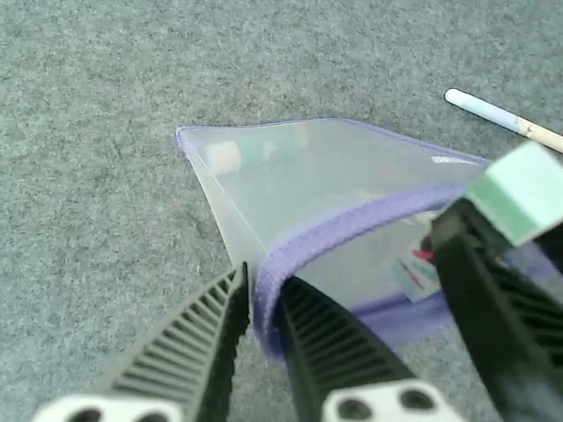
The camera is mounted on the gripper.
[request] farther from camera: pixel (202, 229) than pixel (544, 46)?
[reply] No.
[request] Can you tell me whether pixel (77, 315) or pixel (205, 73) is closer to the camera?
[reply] Pixel (77, 315), it seems.
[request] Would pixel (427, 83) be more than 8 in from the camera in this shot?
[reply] Yes.
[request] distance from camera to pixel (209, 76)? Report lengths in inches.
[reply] Around 12.3 in.
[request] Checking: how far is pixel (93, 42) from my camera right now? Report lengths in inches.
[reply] 11.9 in or so.
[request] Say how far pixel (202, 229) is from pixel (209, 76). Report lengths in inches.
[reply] Roughly 4.8 in.
